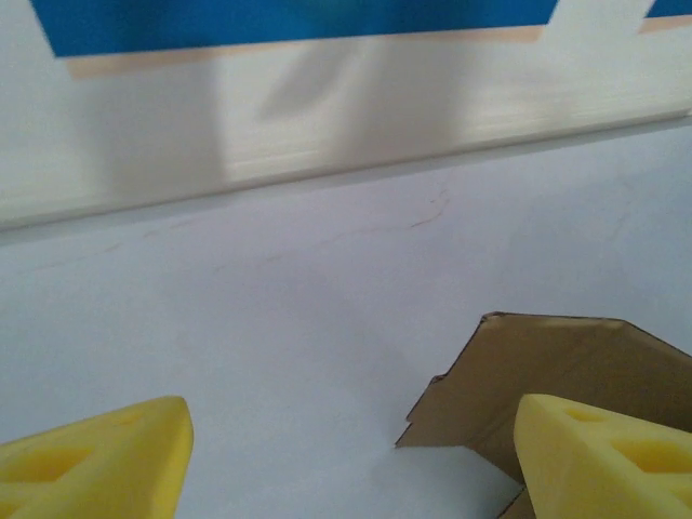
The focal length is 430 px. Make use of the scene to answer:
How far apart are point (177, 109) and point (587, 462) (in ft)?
1.167

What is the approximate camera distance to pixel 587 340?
166 mm

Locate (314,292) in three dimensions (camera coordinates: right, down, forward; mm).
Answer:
(-26, 27, 339)

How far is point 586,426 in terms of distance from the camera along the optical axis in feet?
0.243

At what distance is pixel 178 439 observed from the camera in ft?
0.291

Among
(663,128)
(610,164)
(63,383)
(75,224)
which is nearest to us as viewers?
(63,383)

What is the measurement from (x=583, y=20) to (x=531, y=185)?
6.49 inches

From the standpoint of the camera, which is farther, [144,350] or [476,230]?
[476,230]

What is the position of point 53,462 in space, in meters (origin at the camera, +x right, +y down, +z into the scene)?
(-0.050, 0.035, 0.072)

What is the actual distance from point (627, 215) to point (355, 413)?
0.354 meters

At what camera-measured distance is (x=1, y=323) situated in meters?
0.297

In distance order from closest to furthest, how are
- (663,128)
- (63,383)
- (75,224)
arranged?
(63,383), (75,224), (663,128)

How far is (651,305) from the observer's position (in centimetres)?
36.4

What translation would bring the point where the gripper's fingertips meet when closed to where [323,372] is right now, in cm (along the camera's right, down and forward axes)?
(-1.8, 4.5, 20.5)

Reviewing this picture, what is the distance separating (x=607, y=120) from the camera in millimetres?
549

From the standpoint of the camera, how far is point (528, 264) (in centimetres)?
37.9

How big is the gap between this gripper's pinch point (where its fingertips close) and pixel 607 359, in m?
0.129

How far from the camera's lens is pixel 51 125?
313 mm

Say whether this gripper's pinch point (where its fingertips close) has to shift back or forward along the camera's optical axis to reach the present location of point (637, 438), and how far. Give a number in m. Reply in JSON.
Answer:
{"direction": "back", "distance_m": 0.023}

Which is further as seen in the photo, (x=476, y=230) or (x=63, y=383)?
(x=476, y=230)

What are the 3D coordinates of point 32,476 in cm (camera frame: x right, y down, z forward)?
(-5.1, 3.5, 6.8)

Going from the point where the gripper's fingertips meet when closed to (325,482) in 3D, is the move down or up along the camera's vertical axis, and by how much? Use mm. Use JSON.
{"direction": "down", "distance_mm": 100}

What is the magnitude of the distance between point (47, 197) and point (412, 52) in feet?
1.108

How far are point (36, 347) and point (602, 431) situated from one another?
33.8 centimetres

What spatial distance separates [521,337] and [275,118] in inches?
11.47

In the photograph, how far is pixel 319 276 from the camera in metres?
0.349

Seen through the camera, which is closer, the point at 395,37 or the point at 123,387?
the point at 123,387
